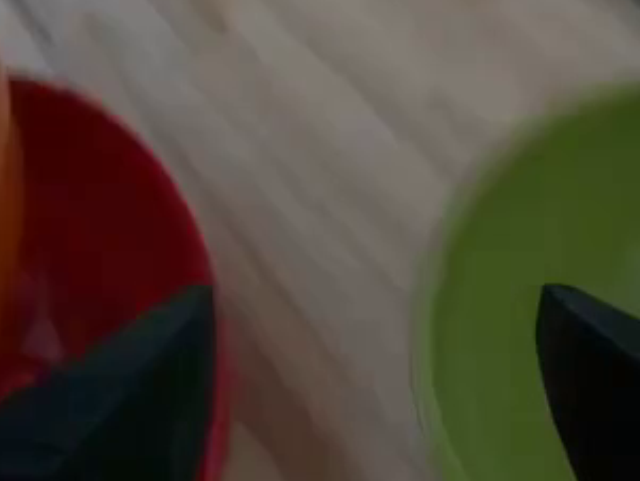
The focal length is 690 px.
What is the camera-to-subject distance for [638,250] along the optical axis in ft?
0.833

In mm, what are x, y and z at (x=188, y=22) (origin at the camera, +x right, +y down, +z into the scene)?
(-75, -125, 385)

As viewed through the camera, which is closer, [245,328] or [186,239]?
[186,239]

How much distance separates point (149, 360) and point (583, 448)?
0.058 meters

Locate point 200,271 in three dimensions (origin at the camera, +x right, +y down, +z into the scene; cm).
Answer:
(-4.1, 1.0, 23.8)

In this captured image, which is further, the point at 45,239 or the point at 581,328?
the point at 45,239

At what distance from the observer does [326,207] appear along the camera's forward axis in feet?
1.099

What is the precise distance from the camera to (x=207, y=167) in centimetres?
35.8

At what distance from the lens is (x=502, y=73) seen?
330 millimetres

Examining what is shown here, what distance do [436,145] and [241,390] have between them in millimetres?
147

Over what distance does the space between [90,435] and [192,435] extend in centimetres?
3.2

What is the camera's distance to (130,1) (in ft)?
1.313

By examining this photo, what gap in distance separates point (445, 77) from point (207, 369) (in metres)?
0.268

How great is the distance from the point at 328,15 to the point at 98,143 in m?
0.154

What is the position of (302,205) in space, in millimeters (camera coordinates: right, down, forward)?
(-8, -18, 338)

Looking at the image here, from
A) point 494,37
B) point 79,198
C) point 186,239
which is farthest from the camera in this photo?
point 494,37

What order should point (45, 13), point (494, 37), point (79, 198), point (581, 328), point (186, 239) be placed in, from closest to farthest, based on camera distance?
point (581, 328), point (186, 239), point (79, 198), point (494, 37), point (45, 13)

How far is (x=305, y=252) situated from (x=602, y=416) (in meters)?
0.248

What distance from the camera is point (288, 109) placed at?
0.355 metres

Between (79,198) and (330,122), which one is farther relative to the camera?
(330,122)

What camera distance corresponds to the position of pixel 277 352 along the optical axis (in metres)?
0.323

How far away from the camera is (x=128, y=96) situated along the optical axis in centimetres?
38.2

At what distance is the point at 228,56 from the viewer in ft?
1.222
